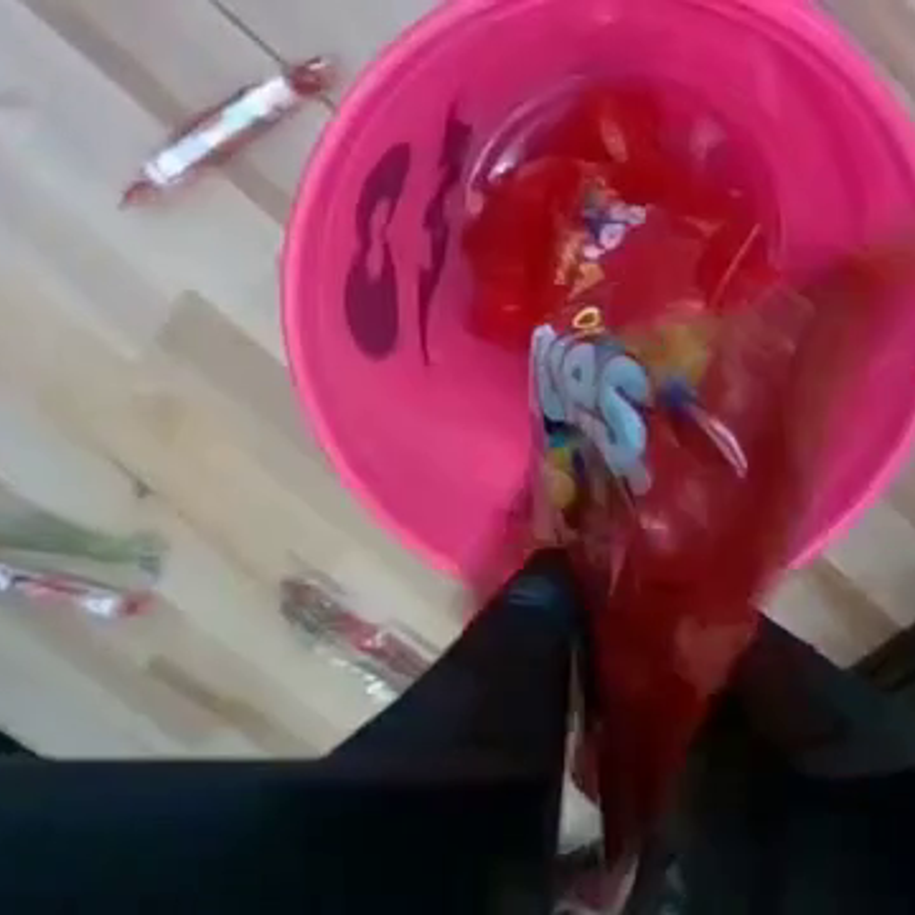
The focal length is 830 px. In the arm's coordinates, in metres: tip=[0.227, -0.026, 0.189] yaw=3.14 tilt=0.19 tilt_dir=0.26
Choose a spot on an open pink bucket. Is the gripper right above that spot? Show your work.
Open pink bucket: at (379, 471)
Spot straight below the gripper: (619, 592)
Error right in the image ≈ -0.067 m
Error up in the image ≈ -0.027 m (measured in the arm's xy plane; from this camera angle, the point appears above the landing spot)
Image right, in the arm's axes = (cos(yaw), sin(yaw)) = (cos(3.14), sin(3.14)) = (-1.000, 0.002)
Image up, in the arm's axes = (-sin(yaw), cos(yaw)) = (-0.002, -1.000)
Move = error right × image right + error up × image up = -0.067 × (-1.000, 0.002) + (-0.027) × (-0.002, -1.000) = (0.067, 0.027) m
Goal = tip + move = (0.227, -0.026) + (0.067, 0.027) = (0.294, 0.001) m
Length of the move = √(0.067² + 0.027²) = 0.072 m
Lined up (within 0.02 m)? 0.072 ≥ 0.02, so no
